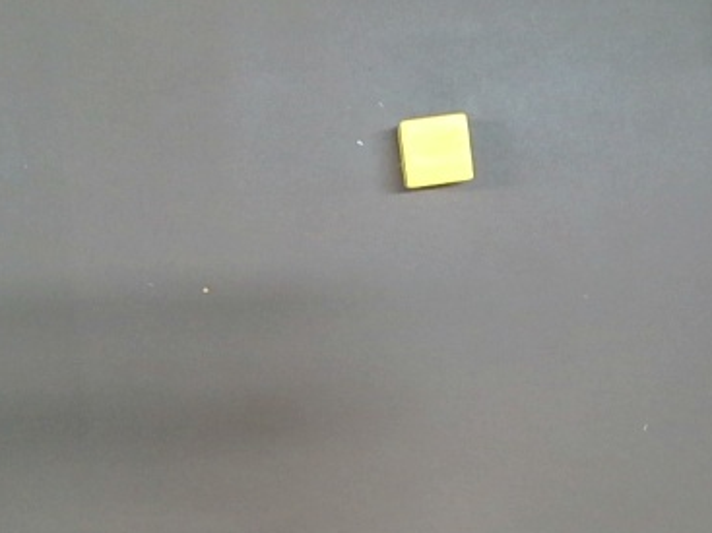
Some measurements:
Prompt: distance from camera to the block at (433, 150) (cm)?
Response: Maybe 56.5 centimeters.

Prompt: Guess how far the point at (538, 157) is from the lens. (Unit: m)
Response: 0.603 meters, roughly.

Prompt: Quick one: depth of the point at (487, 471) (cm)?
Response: I'd say 63.6 centimeters.

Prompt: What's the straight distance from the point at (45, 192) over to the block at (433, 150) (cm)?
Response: 30.9 centimeters

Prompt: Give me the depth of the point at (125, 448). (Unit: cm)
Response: Estimated at 63.7 centimeters.

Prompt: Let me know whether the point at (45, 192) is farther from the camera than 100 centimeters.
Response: nope

